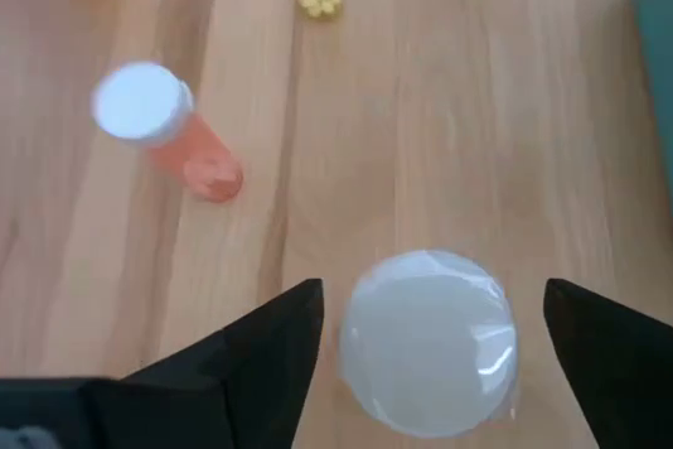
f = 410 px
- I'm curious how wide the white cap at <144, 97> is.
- Approximately 2.8 centimeters.
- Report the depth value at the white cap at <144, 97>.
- Approximately 12.2 centimeters.
